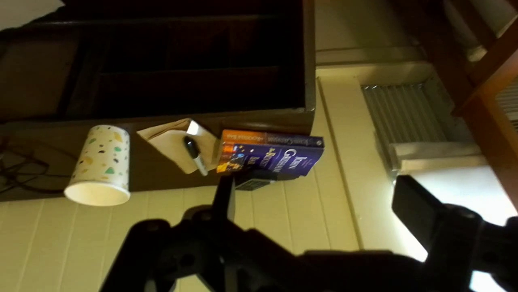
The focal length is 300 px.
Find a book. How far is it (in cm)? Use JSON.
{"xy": [283, 153], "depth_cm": 54.4}
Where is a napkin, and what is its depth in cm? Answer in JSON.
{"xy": [164, 136], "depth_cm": 50.3}
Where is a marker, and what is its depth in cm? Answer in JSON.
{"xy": [191, 146], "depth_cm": 52.0}
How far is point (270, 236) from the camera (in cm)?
66.7
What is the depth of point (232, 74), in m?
0.562
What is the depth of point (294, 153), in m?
0.547
